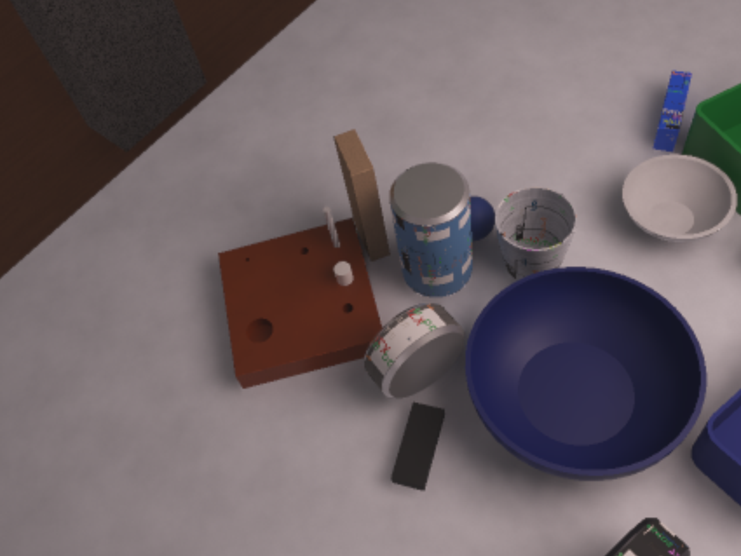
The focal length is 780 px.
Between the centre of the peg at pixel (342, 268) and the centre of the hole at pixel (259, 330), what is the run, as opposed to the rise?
3.6 inches
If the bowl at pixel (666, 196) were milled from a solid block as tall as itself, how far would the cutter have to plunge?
1.4 inches
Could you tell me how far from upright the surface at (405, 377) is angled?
0°
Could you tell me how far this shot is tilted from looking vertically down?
33°
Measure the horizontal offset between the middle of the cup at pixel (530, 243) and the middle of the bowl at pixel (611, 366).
5.4 inches
